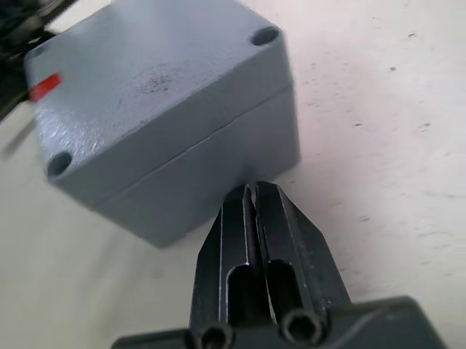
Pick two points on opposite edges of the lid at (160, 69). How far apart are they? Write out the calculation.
Actual size ≈ 6.5 cm
Edge pixels: (41, 141), (255, 13)
Apparent size = √((255 - 41)² + (141 - 13)²) = 249 px
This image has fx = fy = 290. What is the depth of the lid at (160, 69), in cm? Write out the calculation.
Distance = focal length · actual size / apparent size = 290 · 6.5 / 249 = 7.6 cm
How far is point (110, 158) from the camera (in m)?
0.068
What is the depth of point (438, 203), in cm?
9.4
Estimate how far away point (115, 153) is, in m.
0.068
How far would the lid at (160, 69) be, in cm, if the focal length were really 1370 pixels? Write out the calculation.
Distance = focal length · actual size / apparent size = 1370 · 6.5 / 249 = 35.8 cm
